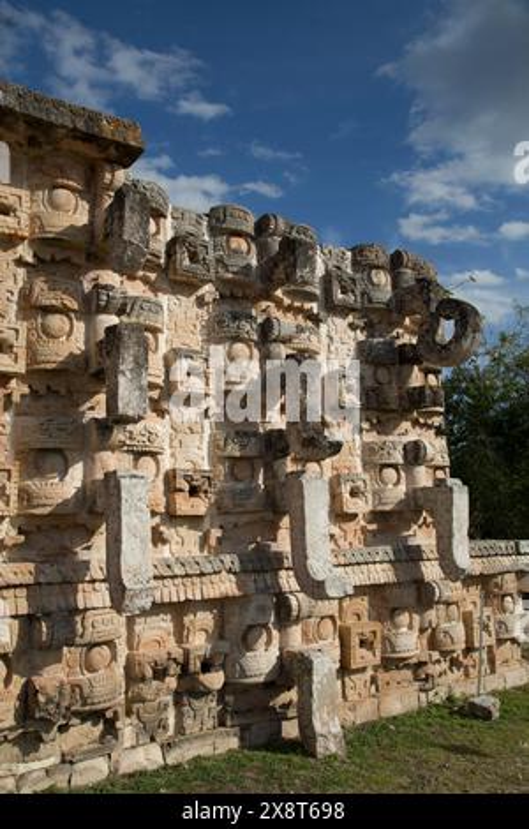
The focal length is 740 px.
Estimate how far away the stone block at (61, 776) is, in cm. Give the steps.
Edges: (60, 763), (60, 790)
Physical span ≈ 25.0 cm
Span in pixels = 790 − 763 = 27 px
Distance from the camera = focal length × physical span / span in pixels = 740 × 25.0 / 27 = 685.2 cm
